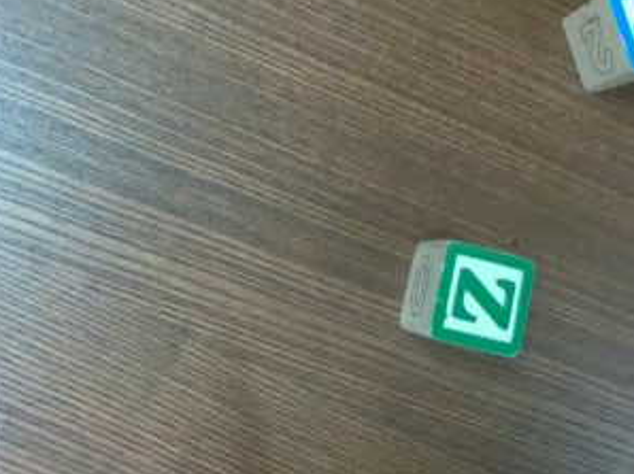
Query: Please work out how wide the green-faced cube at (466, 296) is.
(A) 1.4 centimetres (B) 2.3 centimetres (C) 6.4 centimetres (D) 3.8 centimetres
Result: D
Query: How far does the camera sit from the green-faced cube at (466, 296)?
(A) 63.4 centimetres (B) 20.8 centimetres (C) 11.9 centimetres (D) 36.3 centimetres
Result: B
